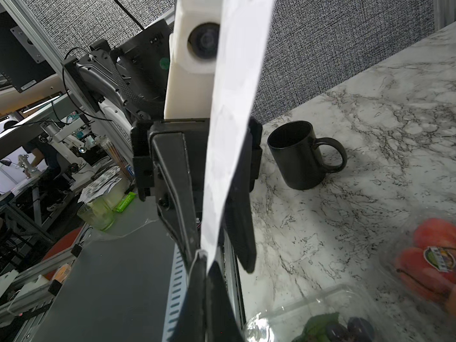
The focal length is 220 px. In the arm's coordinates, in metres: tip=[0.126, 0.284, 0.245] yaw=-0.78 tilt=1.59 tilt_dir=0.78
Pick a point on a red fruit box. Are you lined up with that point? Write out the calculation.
Red fruit box: at (447, 267)
Where the gripper would land, going straight down: below the picture
Gap right in the picture ≈ 0.157 m
Gap up in the picture ≈ 0.082 m
Picture right, in the arm's axes = (cos(yaw), sin(yaw)) = (cos(-0.78), sin(-0.78)) = (0.711, -0.703)
Picture up, in the arm's axes = (-sin(yaw), cos(yaw)) = (0.703, 0.711)
Move = gap right × picture right + gap up × picture up = 0.157 × (0.711, -0.703) + 0.082 × (0.703, 0.711) = (0.169, -0.052) m
Target = tip + move = (0.126, 0.284) + (0.169, -0.052) = (0.295, 0.232) m
Length of the move = √(0.169² + (-0.052)²) = 0.177 m
Lined up (within 0.02 m)? 0.177 ≥ 0.02, so no
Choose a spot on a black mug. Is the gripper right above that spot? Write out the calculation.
Black mug: at (300, 157)
Where the gripper would land, going straight down: below the picture
Gap right in the picture ≈ 0.104 m
Gap up in the picture ≈ 0.286 m
Picture right, in the arm's axes = (cos(yaw), sin(yaw)) = (cos(-0.78), sin(-0.78)) = (0.711, -0.703)
Picture up, in the arm's axes = (-sin(yaw), cos(yaw)) = (0.703, 0.711)
Move = gap right × picture right + gap up × picture up = 0.104 × (0.711, -0.703) + 0.286 × (0.703, 0.711) = (0.275, 0.130) m
Target = tip + move = (0.126, 0.284) + (0.275, 0.130) = (0.401, 0.414) m
Length of the move = √(0.275² + 0.130²) = 0.304 m
Lined up (within 0.02 m)? 0.304 ≥ 0.02, so no
